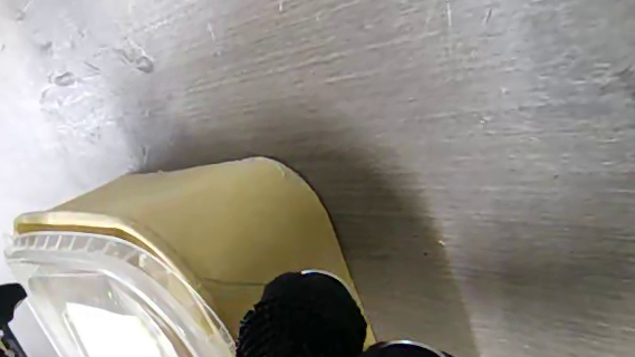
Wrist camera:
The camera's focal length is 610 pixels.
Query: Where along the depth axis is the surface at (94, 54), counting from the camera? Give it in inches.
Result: 9.8 in
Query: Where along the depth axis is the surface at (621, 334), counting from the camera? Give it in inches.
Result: 5.9 in
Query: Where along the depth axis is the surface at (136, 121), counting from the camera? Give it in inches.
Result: 9.9 in
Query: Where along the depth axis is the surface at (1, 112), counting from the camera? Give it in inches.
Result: 14.1 in
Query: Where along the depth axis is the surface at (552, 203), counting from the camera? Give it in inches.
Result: 5.8 in
